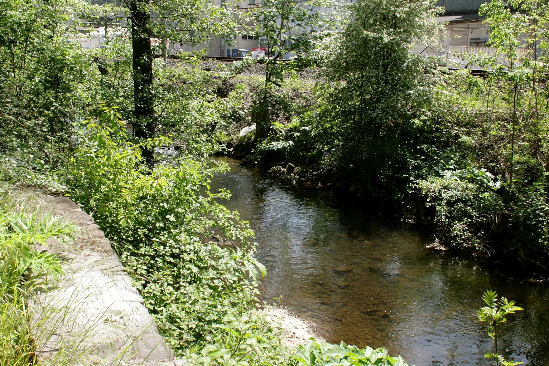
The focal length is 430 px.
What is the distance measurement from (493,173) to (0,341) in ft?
36.5

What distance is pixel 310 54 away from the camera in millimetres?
15586

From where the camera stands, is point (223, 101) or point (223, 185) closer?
point (223, 101)

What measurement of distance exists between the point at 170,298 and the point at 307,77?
56.8 feet

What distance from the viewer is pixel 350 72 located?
1340 cm

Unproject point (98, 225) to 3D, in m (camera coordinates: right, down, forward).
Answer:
(-2.14, 0.51, 5.11)

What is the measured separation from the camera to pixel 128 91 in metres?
8.93

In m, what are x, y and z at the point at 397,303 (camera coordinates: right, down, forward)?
(2.08, 2.05, 7.22)

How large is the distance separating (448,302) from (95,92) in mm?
7688

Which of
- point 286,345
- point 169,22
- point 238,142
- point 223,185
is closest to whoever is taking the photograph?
point 286,345

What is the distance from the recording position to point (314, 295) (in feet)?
23.9

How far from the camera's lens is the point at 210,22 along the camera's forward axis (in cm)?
885

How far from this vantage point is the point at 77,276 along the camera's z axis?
361 centimetres

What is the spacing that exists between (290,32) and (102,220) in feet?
45.1

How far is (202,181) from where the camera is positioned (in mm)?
6098

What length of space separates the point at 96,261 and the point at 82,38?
735 centimetres

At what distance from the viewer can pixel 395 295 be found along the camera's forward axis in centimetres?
748

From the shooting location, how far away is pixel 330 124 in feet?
47.8

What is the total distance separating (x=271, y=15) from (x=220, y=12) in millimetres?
7686

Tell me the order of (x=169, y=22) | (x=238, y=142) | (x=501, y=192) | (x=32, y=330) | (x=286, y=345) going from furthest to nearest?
(x=238, y=142)
(x=501, y=192)
(x=169, y=22)
(x=286, y=345)
(x=32, y=330)

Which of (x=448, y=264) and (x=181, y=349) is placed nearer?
(x=181, y=349)

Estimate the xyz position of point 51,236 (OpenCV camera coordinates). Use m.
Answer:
(-1.94, 0.47, 3.66)
